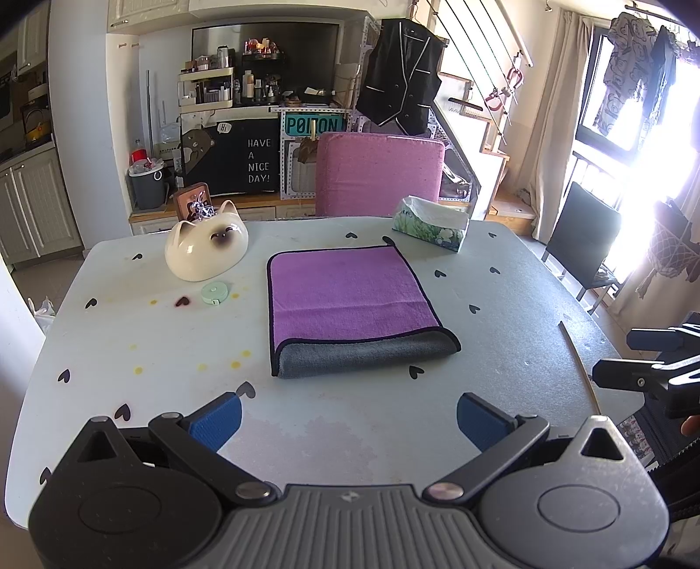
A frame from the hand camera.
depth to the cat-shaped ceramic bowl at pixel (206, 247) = 547 millimeters.
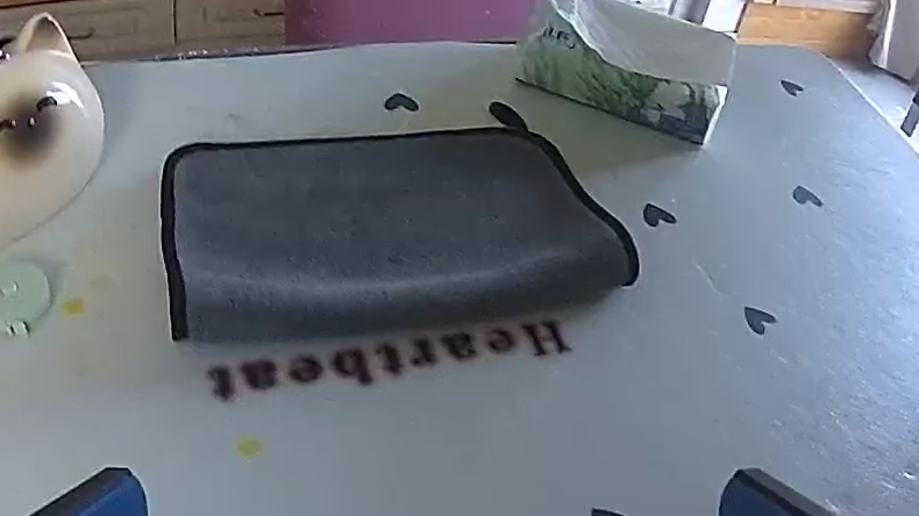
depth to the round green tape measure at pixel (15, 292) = 487 millimeters.
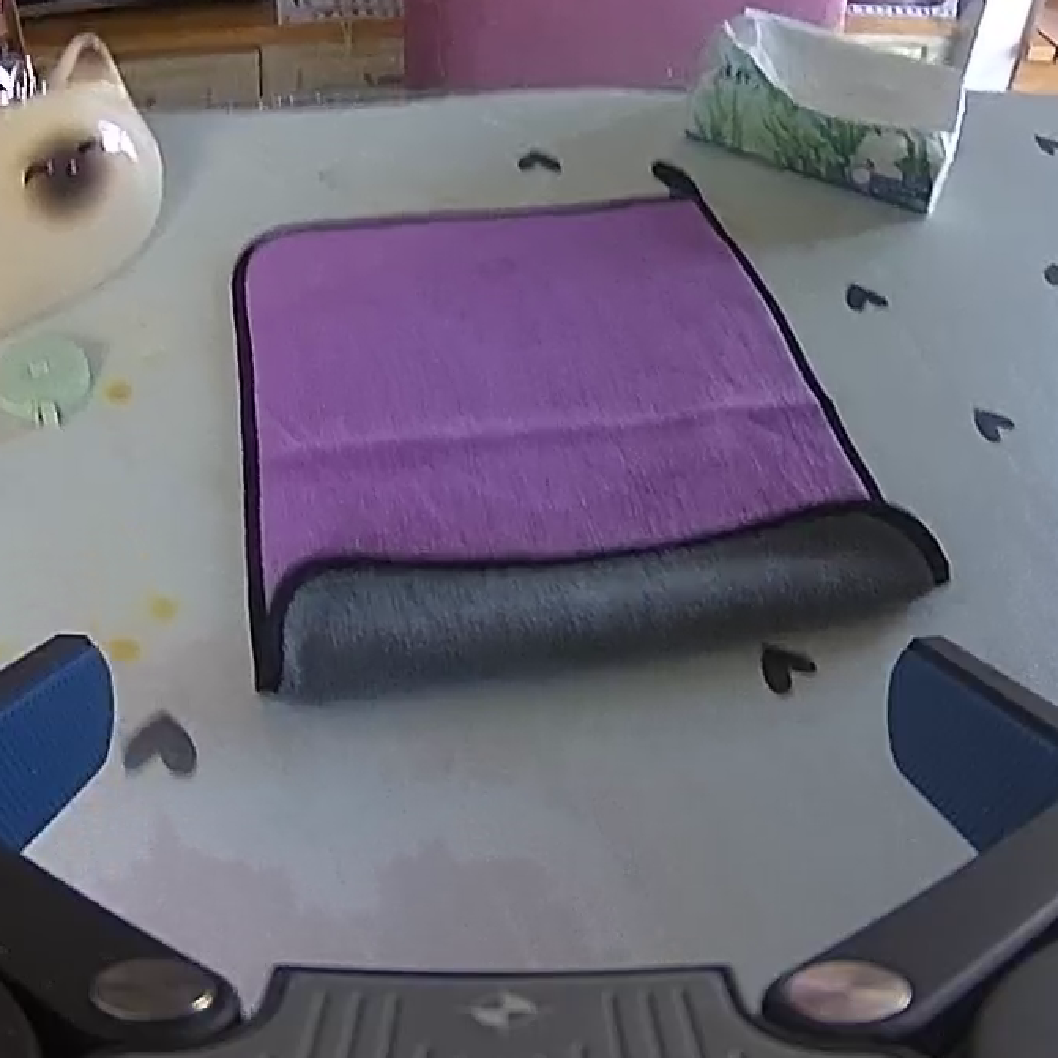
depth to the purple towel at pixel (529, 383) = 583 millimeters.
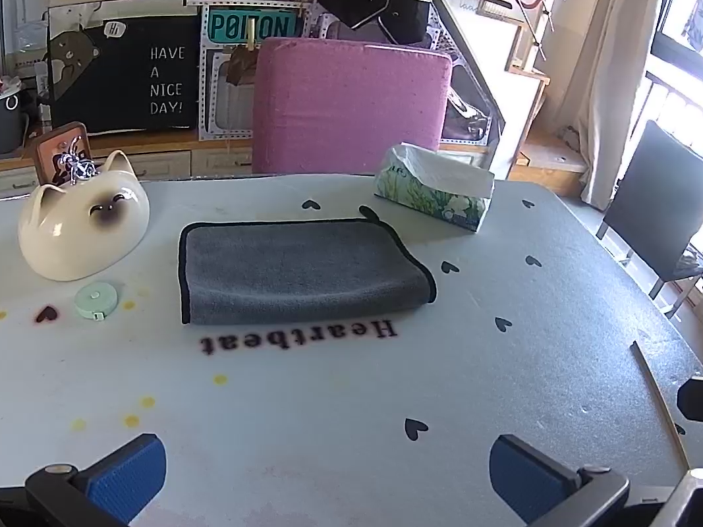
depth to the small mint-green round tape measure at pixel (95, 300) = 506 millimeters.
